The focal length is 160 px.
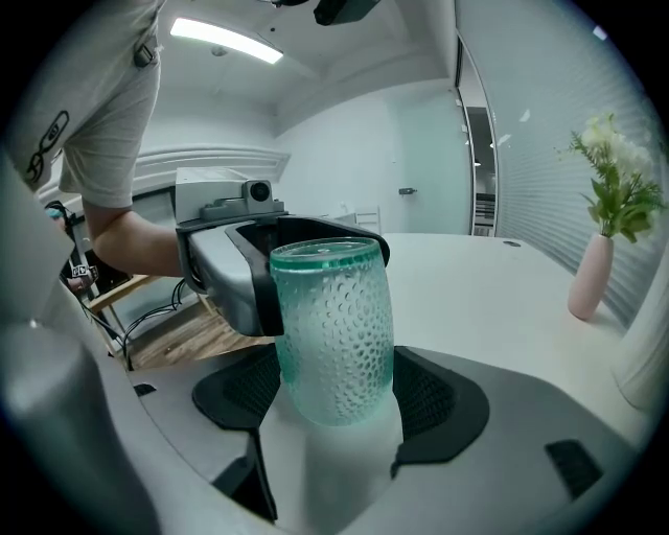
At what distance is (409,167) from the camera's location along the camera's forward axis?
1609mm

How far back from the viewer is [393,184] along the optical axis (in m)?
1.793

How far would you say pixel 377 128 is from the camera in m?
1.564

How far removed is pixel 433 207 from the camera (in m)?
1.652

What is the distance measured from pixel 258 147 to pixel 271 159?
0.469 meters

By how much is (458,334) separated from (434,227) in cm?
199.3

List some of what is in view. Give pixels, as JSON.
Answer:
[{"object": "cup", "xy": [336, 328]}]

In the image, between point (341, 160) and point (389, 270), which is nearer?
point (389, 270)

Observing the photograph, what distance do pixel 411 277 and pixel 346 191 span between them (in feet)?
7.100

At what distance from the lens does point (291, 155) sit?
7.655ft

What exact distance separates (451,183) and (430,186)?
0.247 m

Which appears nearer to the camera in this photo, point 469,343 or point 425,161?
point 469,343

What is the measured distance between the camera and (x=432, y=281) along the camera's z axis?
0.946 ft

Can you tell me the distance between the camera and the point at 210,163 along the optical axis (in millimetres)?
1658

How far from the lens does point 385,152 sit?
65.62 inches

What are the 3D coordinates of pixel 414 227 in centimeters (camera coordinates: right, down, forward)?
(102.2, -53.9, 187.3)

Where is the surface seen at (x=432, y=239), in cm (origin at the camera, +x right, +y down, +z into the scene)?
(35.4, -10.7, 51.8)

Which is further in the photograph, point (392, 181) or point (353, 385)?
point (392, 181)
